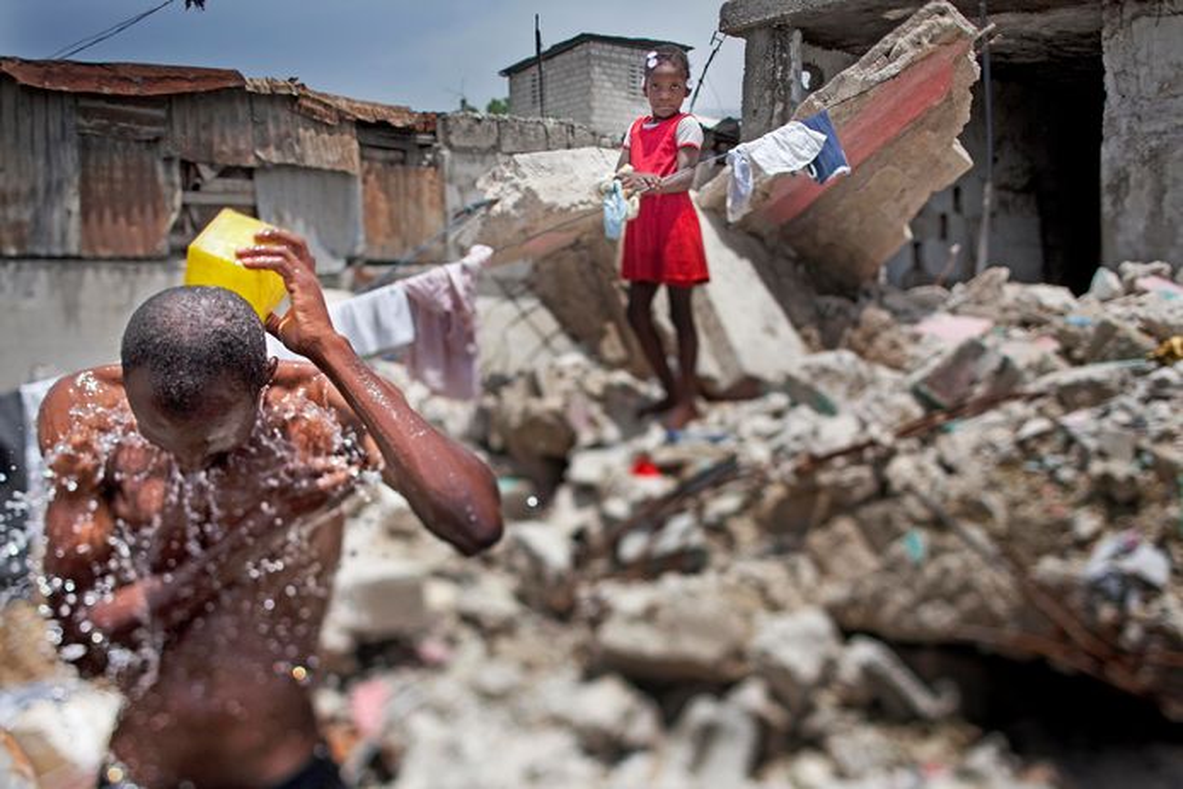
What would a ruler say the girl in red dress at <665, 229> is, lengthwise?
Answer: About 1.23 m.
Tell me how far into the scene the girl in red dress at <665, 229> sits, measured from the camera.
Answer: About 4.12 m.
